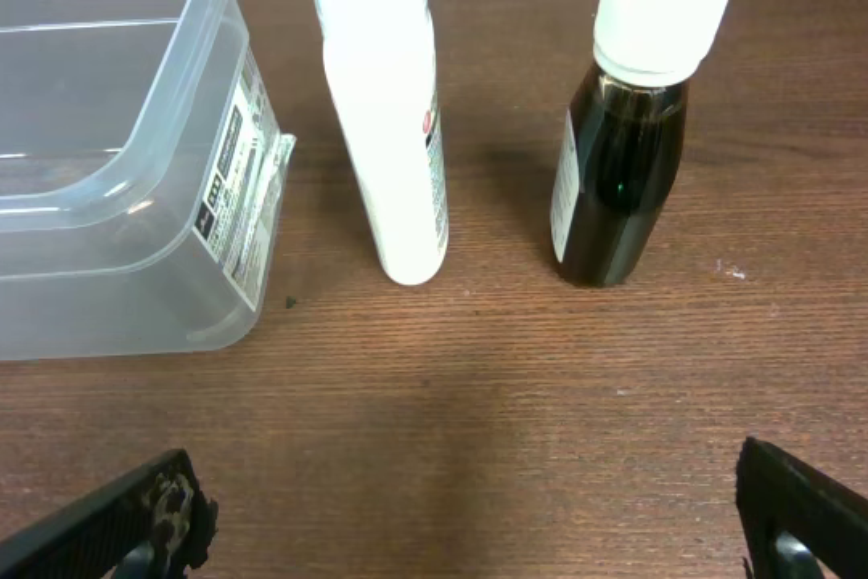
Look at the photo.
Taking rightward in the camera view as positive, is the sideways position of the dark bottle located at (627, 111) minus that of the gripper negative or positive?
Positive.
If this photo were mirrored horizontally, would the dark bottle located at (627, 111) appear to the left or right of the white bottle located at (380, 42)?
Left.
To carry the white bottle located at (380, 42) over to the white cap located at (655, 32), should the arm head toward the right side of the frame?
Yes.
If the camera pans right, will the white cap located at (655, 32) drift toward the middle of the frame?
Yes.
